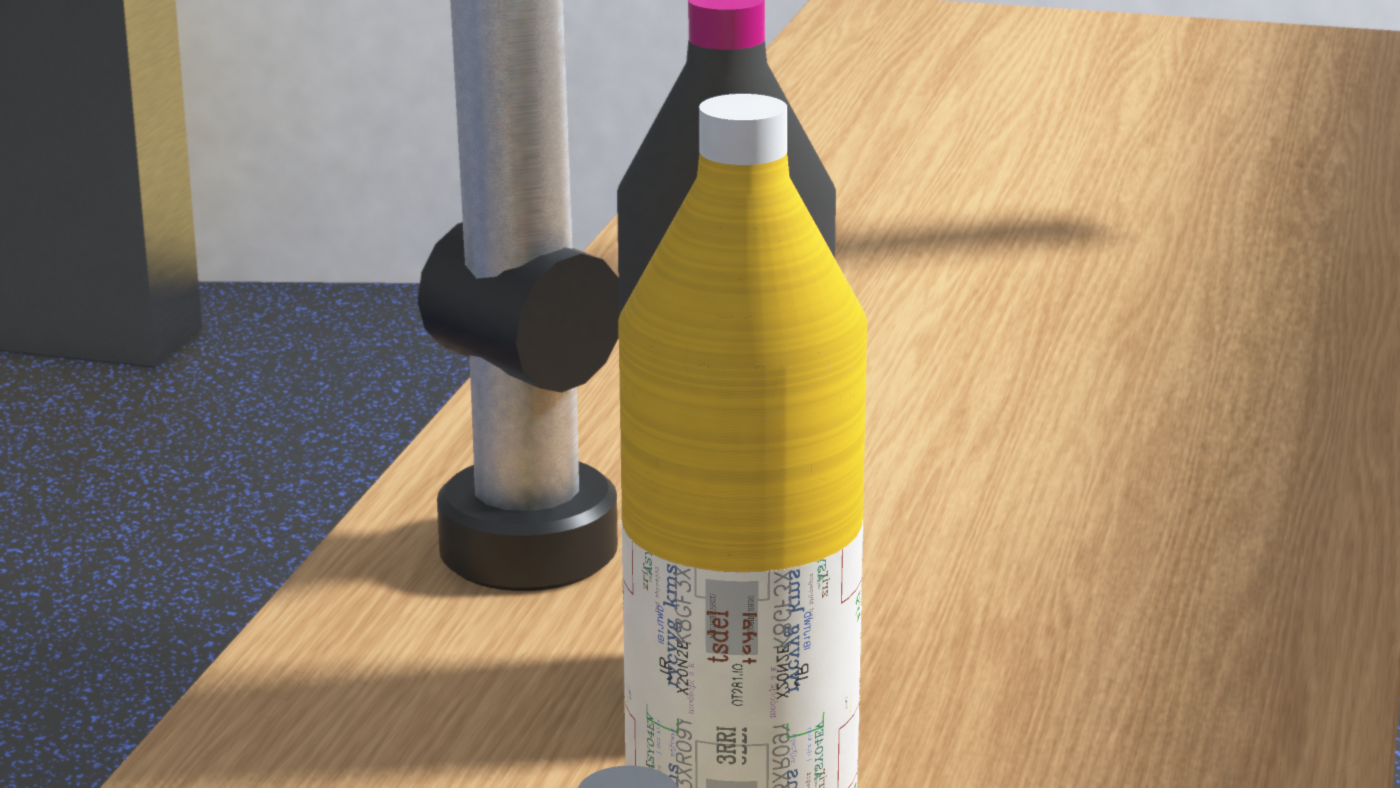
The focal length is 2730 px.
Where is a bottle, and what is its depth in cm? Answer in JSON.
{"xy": [743, 479], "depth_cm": 94.0}
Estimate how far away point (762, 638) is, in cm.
96.5
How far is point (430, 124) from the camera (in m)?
4.16
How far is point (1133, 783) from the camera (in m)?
1.12
